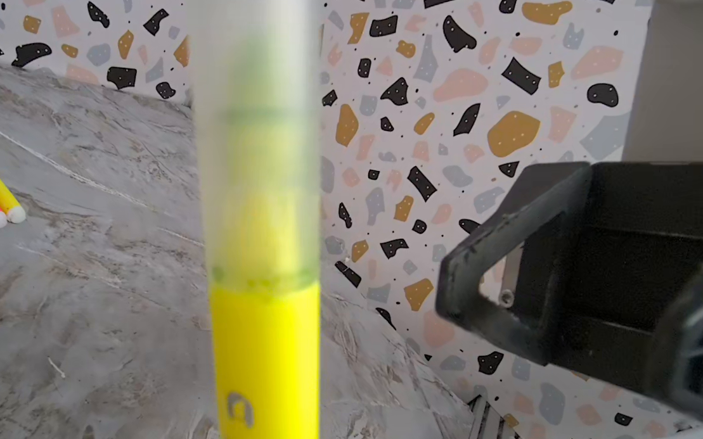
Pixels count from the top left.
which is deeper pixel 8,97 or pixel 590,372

Pixel 8,97.

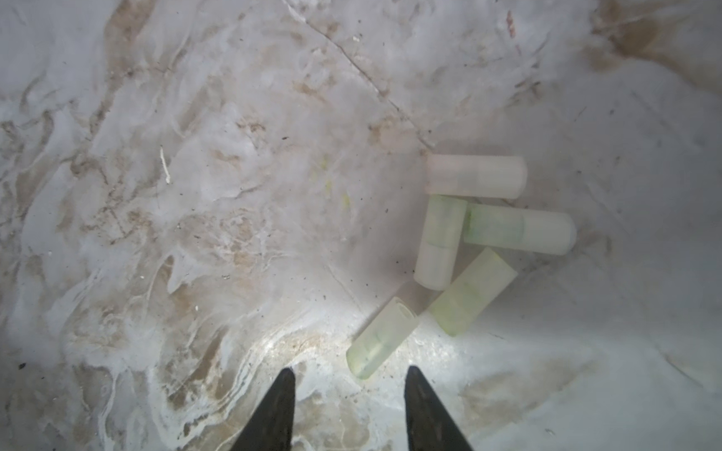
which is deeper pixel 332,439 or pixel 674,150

Pixel 332,439.

